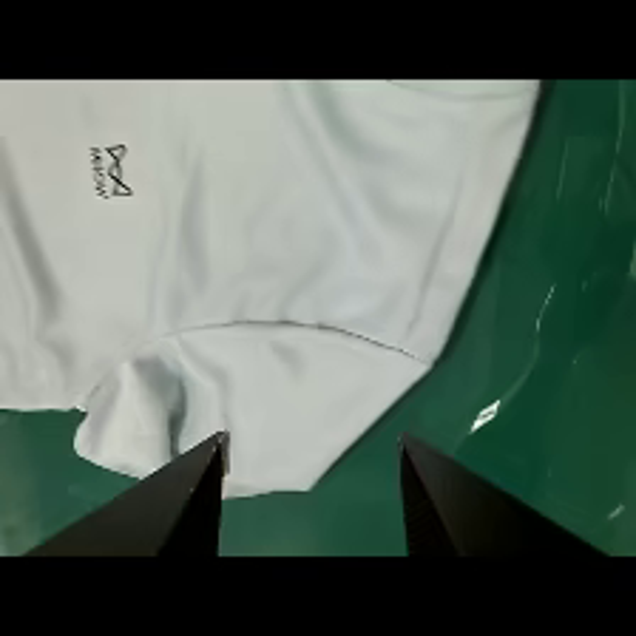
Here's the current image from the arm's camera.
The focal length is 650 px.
- distance camera point (44, 146)
- Estimated at 31.2 centimetres.
- Depth reading at point (18, 197)?
- Roughly 32.6 centimetres.
- Tell me how far into the scene point (168, 427) sits, measured from the camera.
- The depth is 34.2 centimetres.
- What depth would a depth sensor at the camera report for point (438, 322)?
- Approximately 27.4 centimetres.
- Point (106, 438) farther than point (248, 308) by?
- It's 5.4 centimetres farther away.
- Q: distance between point (248, 308) and point (106, 438)?
- Around 11.9 centimetres, point to point.
- Need depth of point (163, 376) from the camera.
- Around 33.6 centimetres.
